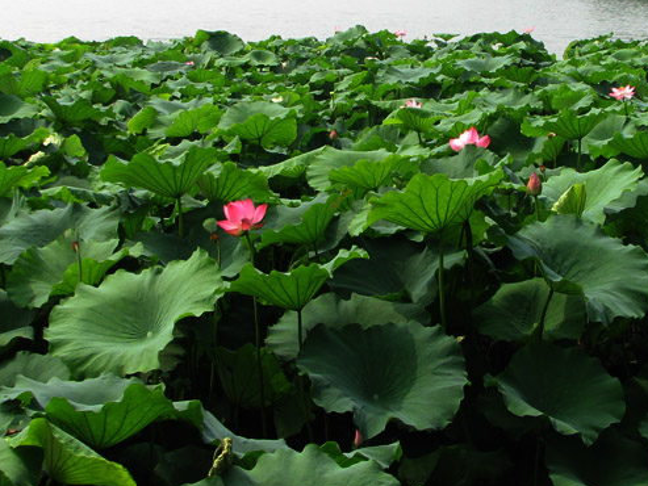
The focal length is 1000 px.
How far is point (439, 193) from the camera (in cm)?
274.8
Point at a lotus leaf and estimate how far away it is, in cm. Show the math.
Location: (130, 317)
Endpoints: (53, 353), (218, 272)
Size in the image = √((218 − 53)² + (353 − 272)²) = 184 px
True size ≈ 50.3 cm
Distance from the camera = focal length × true size ÷ size in the image = 1000 × 50.3 ÷ 184 = 273.4 cm
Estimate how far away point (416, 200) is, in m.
2.779
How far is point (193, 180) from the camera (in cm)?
337.7
